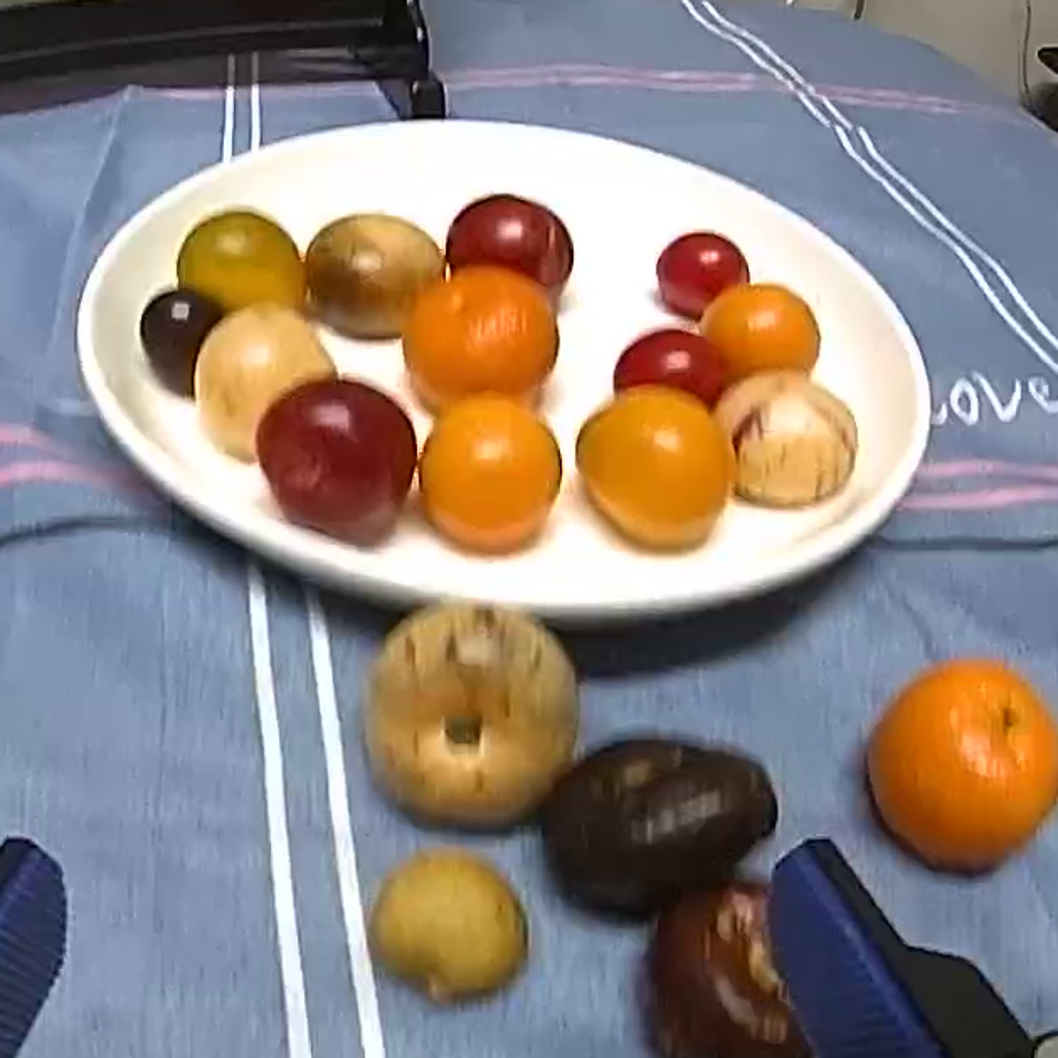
Q1. Keeping the tan round fruit at column 473, row 697 visible while masking the dark oblong fruit at column 641, row 819, from which side of the image should a card slide in: right or left?
A1. Right

Q2. If the camera image were flipped horizontally, on which side of the tan round fruit at column 473, row 697 would the dark oblong fruit at column 641, row 819 appear, right or left?
A2. Left

